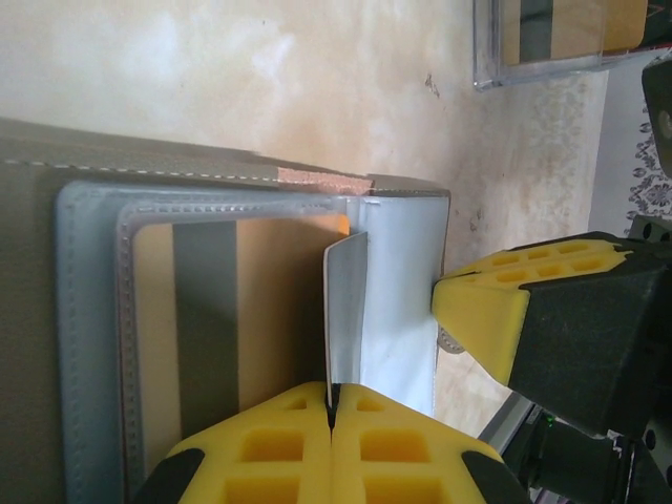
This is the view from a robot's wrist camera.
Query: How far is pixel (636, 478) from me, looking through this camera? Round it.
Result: Roughly 32 centimeters from the viewpoint.
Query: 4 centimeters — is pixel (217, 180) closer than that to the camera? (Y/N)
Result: N
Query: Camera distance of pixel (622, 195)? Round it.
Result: Close to 58 centimeters.
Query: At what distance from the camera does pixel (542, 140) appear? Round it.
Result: Its depth is about 29 centimeters.
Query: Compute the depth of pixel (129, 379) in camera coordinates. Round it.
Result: 7 centimeters, roughly.
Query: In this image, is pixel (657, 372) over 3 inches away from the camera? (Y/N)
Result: Y
